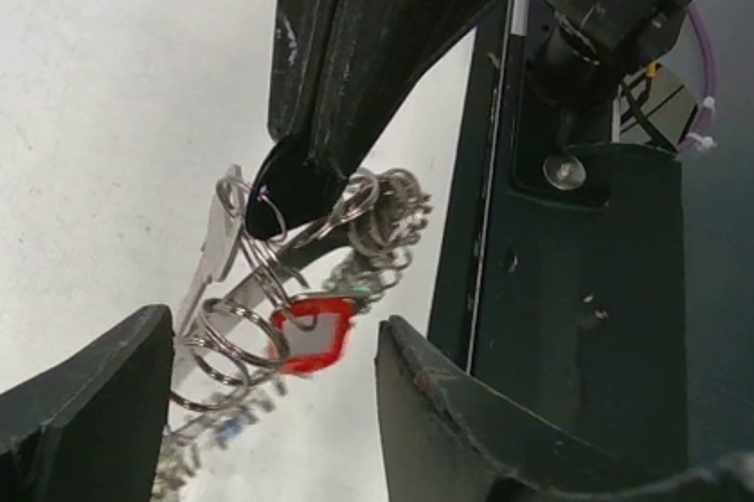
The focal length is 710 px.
Aligning the TCP with the red tag at (317, 344) requires a shift to the right.
